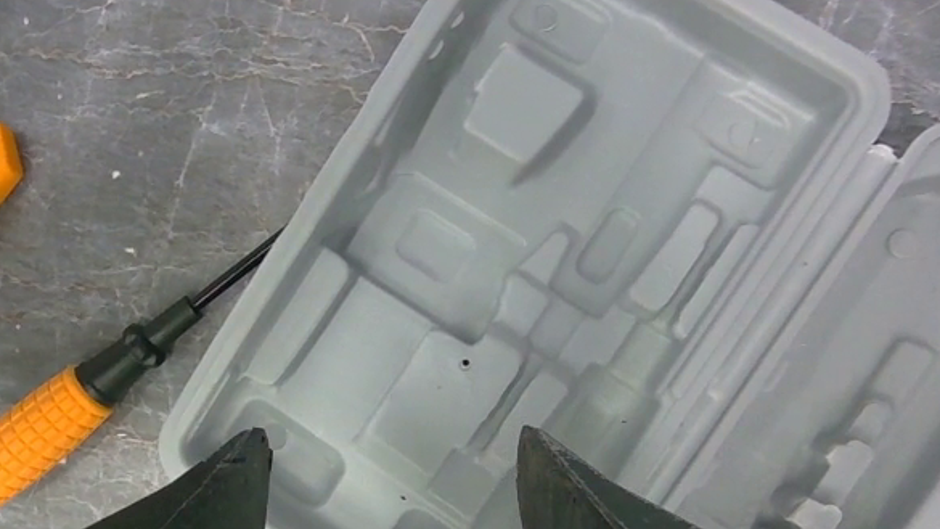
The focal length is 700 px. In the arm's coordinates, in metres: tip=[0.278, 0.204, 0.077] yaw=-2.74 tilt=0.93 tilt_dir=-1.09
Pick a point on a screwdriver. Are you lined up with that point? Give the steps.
Screwdriver: pixel (36, 439)
Going straight down, the gripper lands at: (415, 431)
Gap right in the picture: about -0.116 m
Gap up in the picture: about -0.002 m
Picture right, in the arm's axes = (cos(yaw), sin(yaw)) = (cos(-2.74), sin(-2.74)) = (-0.920, -0.391)
Picture up, in the arm's axes = (-sin(yaw), cos(yaw)) = (0.391, -0.920)
Move = gap right * picture right + gap up * picture up = -0.116 * (-0.920, -0.391) + (-0.002) * (0.391, -0.920) = (0.106, 0.047) m
Goal = tip + move = (0.278, 0.204) + (0.106, 0.047) = (0.384, 0.251) m
Distance to move = sqrt(0.106^2 + 0.047^2) = 0.116 m
Lined up (within 0.02 m)? 0.116 >= 0.02, so no
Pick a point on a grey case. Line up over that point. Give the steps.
Grey case: pixel (476, 378)
Going straight down, the gripper lands at: (415, 431)
Gap right in the picture: about 0.018 m
Gap up in the picture: about 0.015 m
Picture right, in the arm's axes = (cos(yaw), sin(yaw)) = (cos(-2.74), sin(-2.74)) = (-0.920, -0.391)
Picture up, in the arm's axes = (-sin(yaw), cos(yaw)) = (0.391, -0.920)
Move = gap right * picture right + gap up * picture up = 0.018 * (-0.920, -0.391) + 0.015 * (0.391, -0.920) = (-0.011, -0.021) m
Goal = tip + move = (0.278, 0.204) + (-0.011, -0.021) = (0.267, 0.183) m
Distance to move = sqrt((-0.011)^2 + (-0.021)^2) = 0.024 m
Already lined up (within 0.02 m)? 0.024 >= 0.02, so no
